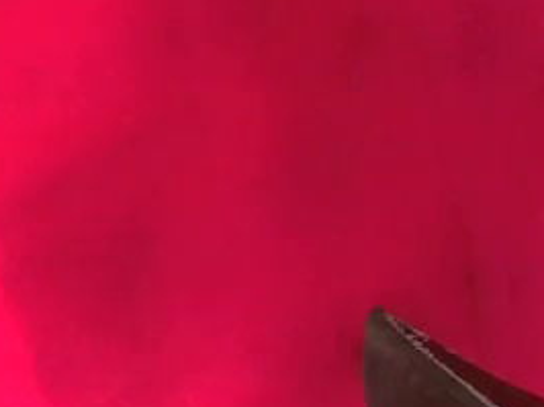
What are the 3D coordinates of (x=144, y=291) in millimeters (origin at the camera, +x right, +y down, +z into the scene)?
(-25, 17, 156)

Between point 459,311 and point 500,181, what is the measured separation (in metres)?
0.025

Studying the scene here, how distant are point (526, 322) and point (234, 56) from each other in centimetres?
7.3

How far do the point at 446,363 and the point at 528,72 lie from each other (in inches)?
2.29

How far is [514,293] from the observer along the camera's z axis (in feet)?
0.505

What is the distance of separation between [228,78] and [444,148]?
42 mm

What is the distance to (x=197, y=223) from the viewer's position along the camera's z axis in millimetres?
153

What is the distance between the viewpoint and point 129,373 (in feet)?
0.525

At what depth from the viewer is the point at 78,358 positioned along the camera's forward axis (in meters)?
0.161

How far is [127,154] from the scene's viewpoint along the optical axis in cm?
15.3

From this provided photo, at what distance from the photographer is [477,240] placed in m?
0.153

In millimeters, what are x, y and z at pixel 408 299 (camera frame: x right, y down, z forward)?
(25, 18, 156)

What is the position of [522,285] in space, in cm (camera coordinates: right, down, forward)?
(4.5, 1.5, 15.4)

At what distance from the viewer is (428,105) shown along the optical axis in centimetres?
15.1

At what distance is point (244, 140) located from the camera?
0.503 feet

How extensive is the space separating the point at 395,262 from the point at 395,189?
0.046 feet

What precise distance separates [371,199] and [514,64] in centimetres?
3.4

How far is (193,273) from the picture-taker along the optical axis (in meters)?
0.155
